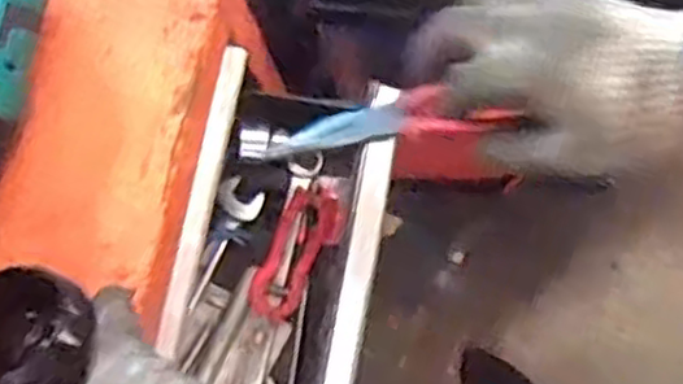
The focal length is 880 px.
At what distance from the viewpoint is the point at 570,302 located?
1588 mm

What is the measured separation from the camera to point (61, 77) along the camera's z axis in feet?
2.029

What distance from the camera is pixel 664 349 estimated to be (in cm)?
154.6

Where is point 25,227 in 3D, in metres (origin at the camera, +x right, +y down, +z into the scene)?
(-0.204, 0.022, 0.598)

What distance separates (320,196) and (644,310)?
0.953 meters

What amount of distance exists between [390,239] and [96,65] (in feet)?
3.467

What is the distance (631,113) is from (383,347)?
1.211 metres

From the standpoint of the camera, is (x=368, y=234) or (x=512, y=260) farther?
(x=512, y=260)

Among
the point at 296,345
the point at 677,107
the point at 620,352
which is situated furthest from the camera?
the point at 620,352

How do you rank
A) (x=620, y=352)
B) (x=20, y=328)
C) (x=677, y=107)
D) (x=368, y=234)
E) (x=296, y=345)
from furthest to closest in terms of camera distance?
(x=620, y=352), (x=296, y=345), (x=368, y=234), (x=20, y=328), (x=677, y=107)

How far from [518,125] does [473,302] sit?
1179mm

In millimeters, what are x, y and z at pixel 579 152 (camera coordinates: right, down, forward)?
(129, -21, 468)

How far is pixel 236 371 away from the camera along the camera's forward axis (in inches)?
31.84

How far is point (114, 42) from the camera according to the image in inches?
24.40

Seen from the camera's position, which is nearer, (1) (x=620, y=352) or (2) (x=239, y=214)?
(2) (x=239, y=214)

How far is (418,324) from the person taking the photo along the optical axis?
1630mm

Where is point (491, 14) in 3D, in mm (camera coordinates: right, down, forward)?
(84, -99, 484)

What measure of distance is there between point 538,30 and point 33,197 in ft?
1.142

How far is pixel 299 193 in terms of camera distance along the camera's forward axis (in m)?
0.814

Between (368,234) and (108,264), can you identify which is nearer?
(108,264)

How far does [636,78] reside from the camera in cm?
44.9

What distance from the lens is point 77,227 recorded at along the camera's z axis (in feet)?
1.957

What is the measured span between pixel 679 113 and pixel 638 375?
48.51 inches
